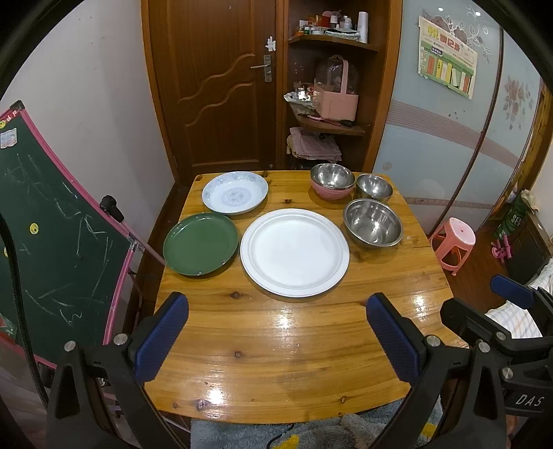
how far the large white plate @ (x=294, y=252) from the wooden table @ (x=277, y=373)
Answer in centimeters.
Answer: Around 23.8cm
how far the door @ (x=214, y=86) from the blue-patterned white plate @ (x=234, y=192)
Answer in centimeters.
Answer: Around 101.4cm
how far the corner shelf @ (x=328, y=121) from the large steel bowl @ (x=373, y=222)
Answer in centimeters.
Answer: Around 62.0cm
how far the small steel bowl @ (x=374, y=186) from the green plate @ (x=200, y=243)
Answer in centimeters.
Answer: Around 46.6cm
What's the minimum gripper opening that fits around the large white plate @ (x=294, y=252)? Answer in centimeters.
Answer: Around 22.1cm
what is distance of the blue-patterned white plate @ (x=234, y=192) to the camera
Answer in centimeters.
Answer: Around 56.0cm
